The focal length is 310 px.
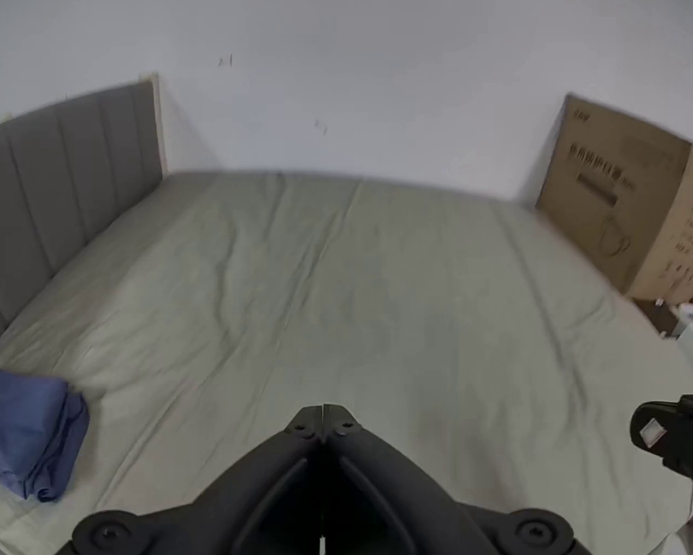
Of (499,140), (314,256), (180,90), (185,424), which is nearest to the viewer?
(185,424)

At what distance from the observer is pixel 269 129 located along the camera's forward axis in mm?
967

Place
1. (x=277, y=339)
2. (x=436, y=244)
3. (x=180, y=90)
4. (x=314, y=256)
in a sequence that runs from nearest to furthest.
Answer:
(x=277, y=339) < (x=314, y=256) < (x=436, y=244) < (x=180, y=90)

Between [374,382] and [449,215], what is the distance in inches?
25.40

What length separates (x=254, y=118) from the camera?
0.941 meters

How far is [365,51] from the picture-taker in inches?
32.48

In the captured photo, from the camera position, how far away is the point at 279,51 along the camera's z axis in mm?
808

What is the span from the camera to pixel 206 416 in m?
0.328

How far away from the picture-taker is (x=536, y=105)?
3.034 feet

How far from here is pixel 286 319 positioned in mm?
479

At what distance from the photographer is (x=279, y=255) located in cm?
61.9

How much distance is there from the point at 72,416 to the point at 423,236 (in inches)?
30.54

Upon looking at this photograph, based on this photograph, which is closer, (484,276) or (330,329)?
(330,329)

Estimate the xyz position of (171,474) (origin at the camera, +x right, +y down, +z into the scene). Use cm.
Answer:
(-18.8, 21.9, 26.0)

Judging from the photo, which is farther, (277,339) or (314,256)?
(314,256)

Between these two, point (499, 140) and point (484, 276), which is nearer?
point (484, 276)

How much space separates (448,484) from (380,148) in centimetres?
100.8

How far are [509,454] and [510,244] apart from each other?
0.626 meters

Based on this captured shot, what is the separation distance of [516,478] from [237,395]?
372 millimetres

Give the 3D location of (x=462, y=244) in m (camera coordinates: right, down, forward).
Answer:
(0.294, -0.082, 0.750)

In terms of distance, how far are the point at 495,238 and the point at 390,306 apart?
472 millimetres

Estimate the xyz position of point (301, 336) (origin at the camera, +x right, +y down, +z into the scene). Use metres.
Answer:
(-0.066, 0.088, 0.455)

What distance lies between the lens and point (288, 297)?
0.521 m
